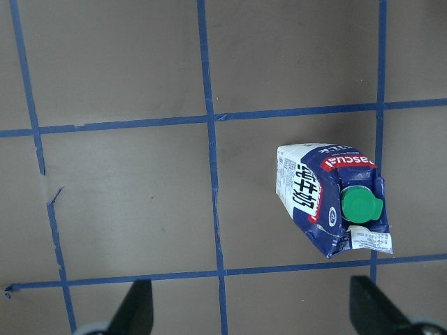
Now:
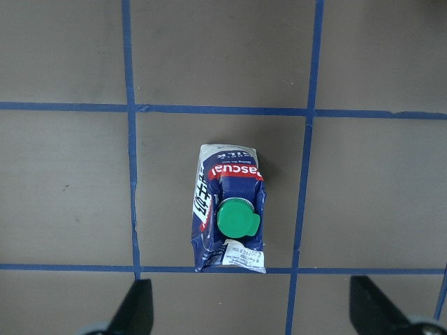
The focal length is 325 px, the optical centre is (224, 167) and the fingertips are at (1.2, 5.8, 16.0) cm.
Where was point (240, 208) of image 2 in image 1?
[363, 195]
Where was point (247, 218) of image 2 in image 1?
[371, 203]
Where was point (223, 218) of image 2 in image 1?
[347, 205]
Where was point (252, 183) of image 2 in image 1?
[367, 171]
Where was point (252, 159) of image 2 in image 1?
[357, 150]
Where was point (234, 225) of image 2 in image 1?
[359, 211]
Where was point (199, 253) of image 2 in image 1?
[322, 242]
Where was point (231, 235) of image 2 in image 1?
[357, 221]
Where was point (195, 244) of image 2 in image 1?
[311, 235]
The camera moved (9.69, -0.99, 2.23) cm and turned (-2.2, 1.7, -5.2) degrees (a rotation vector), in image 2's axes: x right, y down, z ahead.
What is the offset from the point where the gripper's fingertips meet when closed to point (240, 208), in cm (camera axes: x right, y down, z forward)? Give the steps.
Match in image 1: (363, 195)
Lens distortion: small
With the camera's turn undone = (363, 195) rotated by (2.2, -1.7, 5.2) degrees = (349, 194)
Parallax in x = 349 - 240 = 109 px
Pixels from centre = 349 - 224 = 125 px
Depth = (focal length * move right - pixels from centre * move ahead) / parallax = (325 * 9.69 - 125 * 2.23) / 109 = (3149.25 - 278.75) / 109 = 2870.5 / 109 = 26.3 cm
Right of the camera = (x - centre x) * depth / focal length = (240 - 224) * 26.3 / 325 = 1.3 cm
Down from the camera = (y - centre y) * depth / focal length = (208 - 167) * 26.3 / 325 = 3.3 cm
Offset = (right, down, depth) - fingertips = (1.3, 3.3, 26.3) - (1.2, 5.8, 16.0) = (0.1, -2.5, 10.3) cm
If I closed now, would that point be between the fingertips? no
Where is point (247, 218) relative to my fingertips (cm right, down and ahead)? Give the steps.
Match in image 1: (371, 203)
Lens distortion: small
With the camera's turn undone = (371, 203) rotated by (2.2, -1.7, 5.2) degrees = (356, 203)
Parallax in x = 356 - 247 = 109 px
Pixels from centre = 356 - 224 = 132 px
Depth = (focal length * move right - pixels from centre * move ahead) / parallax = (325 * 9.69 - 132 * 2.23) / 109 = (3149.25 - 294.36) / 109 = 2854.89 / 109 = 26.2 cm
Right of the camera = (x - centre x) * depth / focal length = (247 - 224) * 26.2 / 325 = 1.9 cm
Down from the camera = (y - centre y) * depth / focal length = (218 - 167) * 26.2 / 325 = 4.1 cm
Offset = (right, down, depth) - fingertips = (1.9, 4.1, 26.2) - (1.2, 5.8, 16.0) = (0.7, -1.7, 10.2) cm
If I closed now, would that point be between the fingertips? no
